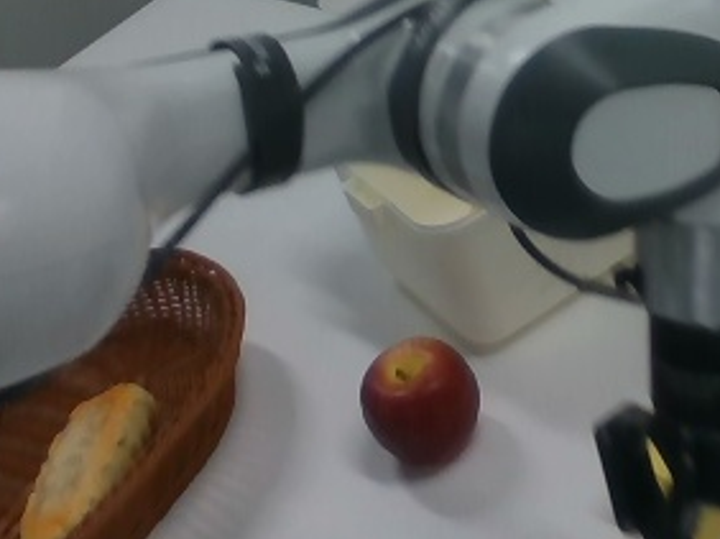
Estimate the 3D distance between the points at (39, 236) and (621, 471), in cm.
35.5
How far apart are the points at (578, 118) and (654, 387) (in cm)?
18.0
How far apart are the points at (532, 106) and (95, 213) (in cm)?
16.4
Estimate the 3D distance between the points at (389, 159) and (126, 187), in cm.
17.4
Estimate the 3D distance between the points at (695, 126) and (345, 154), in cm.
16.4
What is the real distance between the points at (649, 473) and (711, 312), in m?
0.139
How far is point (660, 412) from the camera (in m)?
0.701
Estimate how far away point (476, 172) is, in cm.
60.2
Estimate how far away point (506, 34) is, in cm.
60.7
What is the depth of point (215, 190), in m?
0.638
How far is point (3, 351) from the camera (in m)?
0.485
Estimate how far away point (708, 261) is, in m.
0.657
